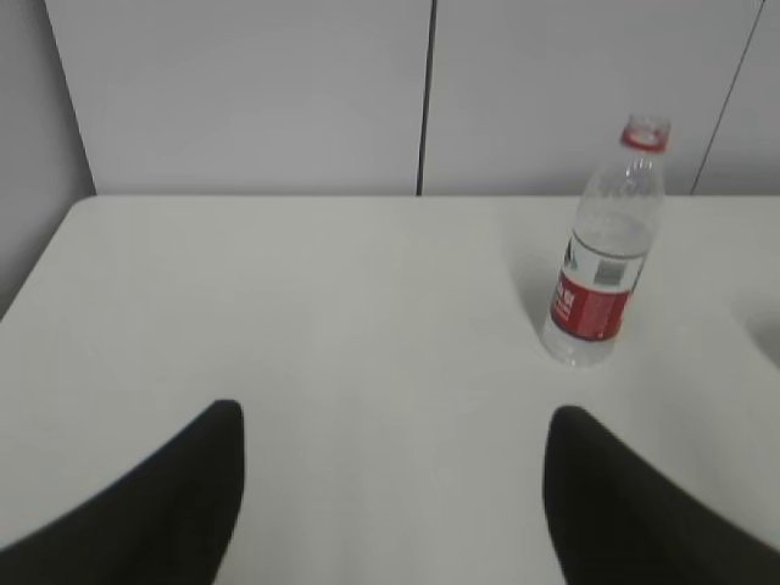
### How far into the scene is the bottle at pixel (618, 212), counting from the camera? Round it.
The camera is 45 cm from the bottle at pixel (618, 212).

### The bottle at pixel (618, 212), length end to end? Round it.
About 22 cm.

